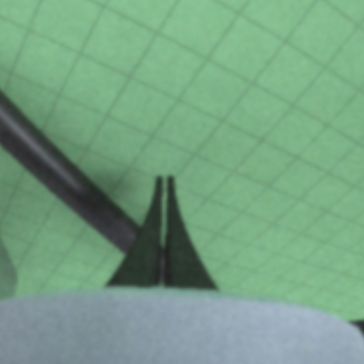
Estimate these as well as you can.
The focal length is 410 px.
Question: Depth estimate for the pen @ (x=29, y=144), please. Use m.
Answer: 0.10 metres

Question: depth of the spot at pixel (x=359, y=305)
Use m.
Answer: 0.20 metres

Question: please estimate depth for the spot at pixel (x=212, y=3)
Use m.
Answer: 0.09 metres

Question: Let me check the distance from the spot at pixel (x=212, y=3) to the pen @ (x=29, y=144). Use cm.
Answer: 6 centimetres

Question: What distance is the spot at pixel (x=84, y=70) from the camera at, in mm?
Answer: 96 millimetres

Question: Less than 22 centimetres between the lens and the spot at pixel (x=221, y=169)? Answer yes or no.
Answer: yes

